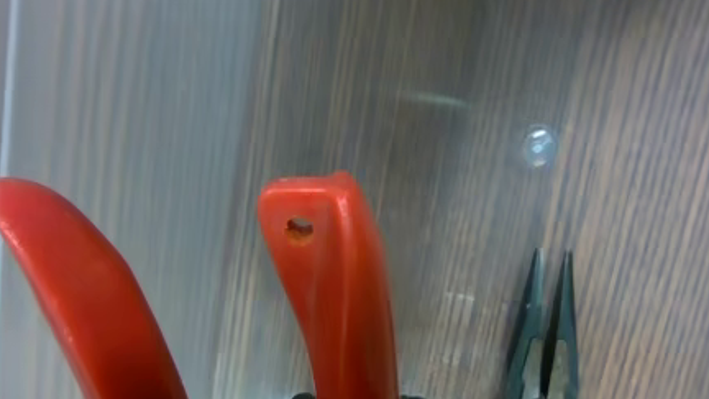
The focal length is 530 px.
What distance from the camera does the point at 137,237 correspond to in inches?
6.36

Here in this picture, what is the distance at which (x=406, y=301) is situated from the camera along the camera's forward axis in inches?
6.10

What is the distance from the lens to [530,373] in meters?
0.152

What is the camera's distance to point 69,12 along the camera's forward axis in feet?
0.510

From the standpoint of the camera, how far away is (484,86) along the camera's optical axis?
0.478 feet

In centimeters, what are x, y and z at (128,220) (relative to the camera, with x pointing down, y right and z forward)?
(0.7, -6.8, 16.1)

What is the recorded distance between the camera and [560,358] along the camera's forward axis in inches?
5.97

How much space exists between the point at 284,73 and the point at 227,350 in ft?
0.279

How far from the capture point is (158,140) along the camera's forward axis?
0.157 m

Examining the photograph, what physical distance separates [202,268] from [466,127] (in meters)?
0.088

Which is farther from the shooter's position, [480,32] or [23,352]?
[23,352]

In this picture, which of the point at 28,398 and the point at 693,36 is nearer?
the point at 693,36

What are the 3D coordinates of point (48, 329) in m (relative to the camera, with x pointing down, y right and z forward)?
(0.041, -0.098, 0.168)

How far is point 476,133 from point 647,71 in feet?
0.155

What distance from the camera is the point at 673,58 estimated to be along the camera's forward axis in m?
0.140

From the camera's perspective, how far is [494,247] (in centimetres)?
15.1

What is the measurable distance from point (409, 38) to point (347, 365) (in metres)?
0.097

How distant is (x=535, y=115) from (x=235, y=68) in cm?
8.4

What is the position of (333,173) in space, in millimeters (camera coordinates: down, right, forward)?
(-7, -6, 153)

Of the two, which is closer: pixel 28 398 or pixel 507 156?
pixel 507 156

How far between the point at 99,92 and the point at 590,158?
14.1 cm
